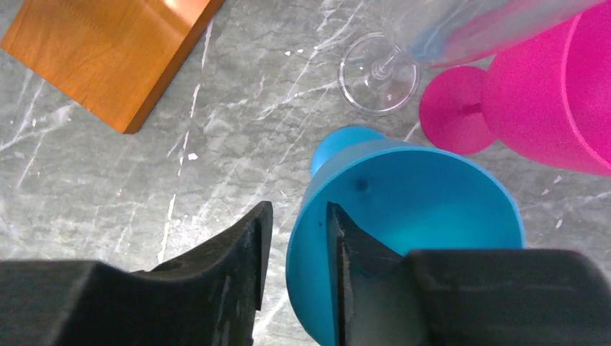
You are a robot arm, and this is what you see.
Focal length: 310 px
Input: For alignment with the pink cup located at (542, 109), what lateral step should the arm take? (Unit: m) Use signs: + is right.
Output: +0.091
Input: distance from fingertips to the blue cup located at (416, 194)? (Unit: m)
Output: 0.056
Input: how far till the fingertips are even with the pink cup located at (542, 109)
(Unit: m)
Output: 0.010
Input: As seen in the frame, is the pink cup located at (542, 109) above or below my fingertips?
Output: above
